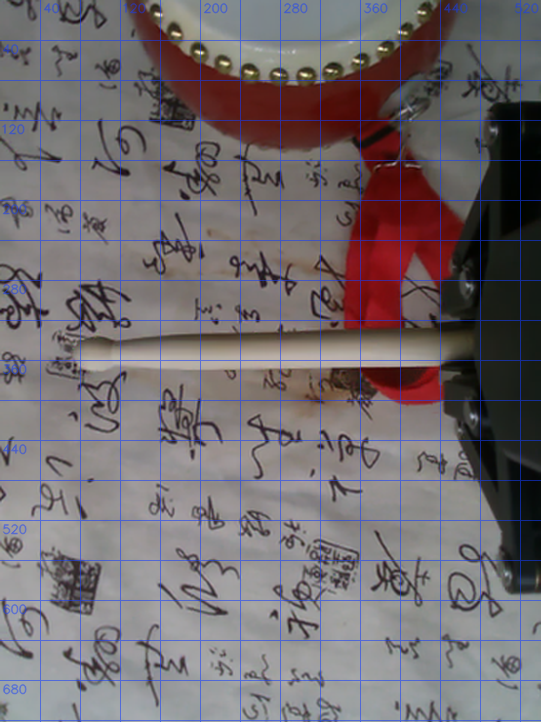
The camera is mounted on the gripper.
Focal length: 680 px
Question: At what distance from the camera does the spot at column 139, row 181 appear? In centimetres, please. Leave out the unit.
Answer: 42.5

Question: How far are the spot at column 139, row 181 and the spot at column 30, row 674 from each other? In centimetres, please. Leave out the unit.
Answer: 31.2

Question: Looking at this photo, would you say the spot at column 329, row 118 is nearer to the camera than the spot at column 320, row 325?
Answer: yes

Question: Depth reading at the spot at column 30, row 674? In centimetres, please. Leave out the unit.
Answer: 42.4

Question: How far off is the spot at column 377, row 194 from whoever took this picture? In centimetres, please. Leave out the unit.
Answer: 40.4

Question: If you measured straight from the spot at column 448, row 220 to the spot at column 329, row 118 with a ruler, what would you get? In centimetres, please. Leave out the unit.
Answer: 10.6

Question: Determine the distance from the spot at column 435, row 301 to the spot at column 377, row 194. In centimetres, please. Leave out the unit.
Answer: 7.4

